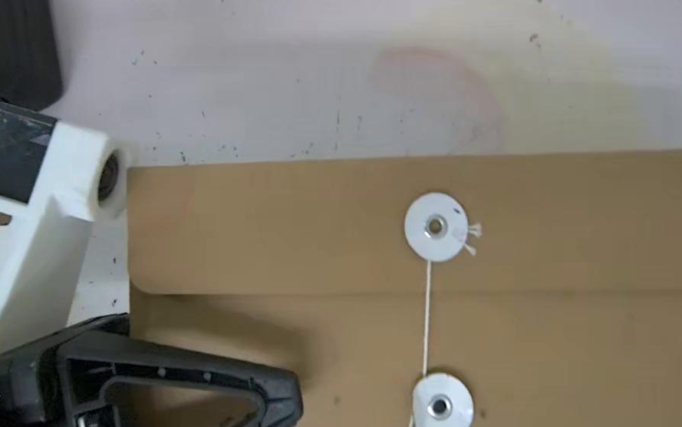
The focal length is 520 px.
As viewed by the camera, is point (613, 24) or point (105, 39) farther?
point (105, 39)

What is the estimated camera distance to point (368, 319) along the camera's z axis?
0.204 m

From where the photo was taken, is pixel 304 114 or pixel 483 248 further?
pixel 304 114

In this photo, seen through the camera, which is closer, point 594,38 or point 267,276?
point 267,276

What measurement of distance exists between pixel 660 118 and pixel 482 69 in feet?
0.281

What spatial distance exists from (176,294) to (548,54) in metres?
0.213

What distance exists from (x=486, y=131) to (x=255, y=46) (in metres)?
0.150

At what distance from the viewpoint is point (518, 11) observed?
276 millimetres

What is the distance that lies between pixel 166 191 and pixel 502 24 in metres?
0.192

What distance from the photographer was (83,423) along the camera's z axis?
0.167 m

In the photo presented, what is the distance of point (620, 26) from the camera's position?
26.1 cm

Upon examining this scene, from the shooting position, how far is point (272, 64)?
0.316 metres

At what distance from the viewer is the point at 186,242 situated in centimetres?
20.9

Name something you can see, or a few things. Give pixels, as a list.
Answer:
- string [427,323]

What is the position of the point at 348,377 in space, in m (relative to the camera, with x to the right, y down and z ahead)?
(0.002, 0.060, 0.205)

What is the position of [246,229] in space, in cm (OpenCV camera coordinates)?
(-3.9, 0.6, 20.7)

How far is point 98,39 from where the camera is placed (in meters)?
0.359

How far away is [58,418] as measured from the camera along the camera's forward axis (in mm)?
166
